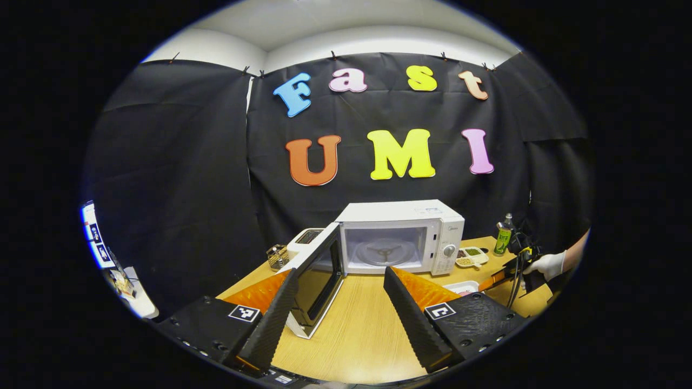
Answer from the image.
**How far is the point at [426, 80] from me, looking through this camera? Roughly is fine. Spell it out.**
seventy-five centimetres

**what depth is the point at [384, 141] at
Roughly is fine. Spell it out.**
eighty-seven centimetres

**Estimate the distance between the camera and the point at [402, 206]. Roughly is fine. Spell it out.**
sixty-five centimetres

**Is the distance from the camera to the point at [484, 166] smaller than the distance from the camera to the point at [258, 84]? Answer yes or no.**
yes

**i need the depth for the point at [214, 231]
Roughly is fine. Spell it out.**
seventy-five centimetres

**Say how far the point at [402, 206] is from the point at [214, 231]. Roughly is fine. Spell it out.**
ninety-seven centimetres

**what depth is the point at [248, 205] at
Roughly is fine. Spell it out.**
ninety-four centimetres

